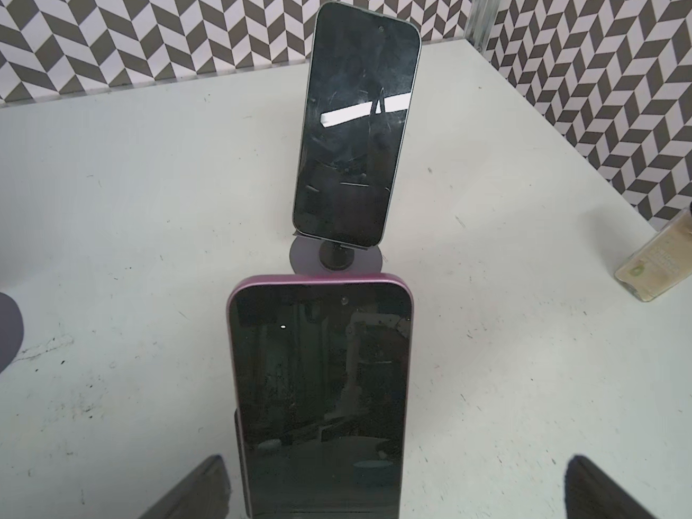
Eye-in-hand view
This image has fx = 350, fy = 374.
If this picture were rotated 90 degrees counterclockwise, which of the dark phone at (365, 55) or the pink-edged phone at (319, 333) would be further left?
The dark phone.

If the photo were a map with north at the top, would the dark phone at (365, 55) be north of the pink-edged phone at (319, 333)?
Yes.

